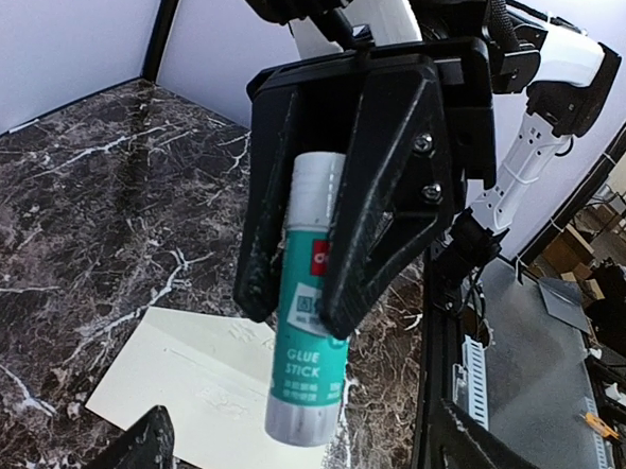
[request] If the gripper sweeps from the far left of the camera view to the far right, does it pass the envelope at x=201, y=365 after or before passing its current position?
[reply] before
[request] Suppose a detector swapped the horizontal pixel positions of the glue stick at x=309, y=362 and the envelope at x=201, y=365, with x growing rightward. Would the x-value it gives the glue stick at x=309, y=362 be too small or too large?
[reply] too small
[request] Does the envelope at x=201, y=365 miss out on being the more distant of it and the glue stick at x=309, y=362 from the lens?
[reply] no
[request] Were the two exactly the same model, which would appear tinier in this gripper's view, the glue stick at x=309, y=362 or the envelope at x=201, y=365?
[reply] the envelope
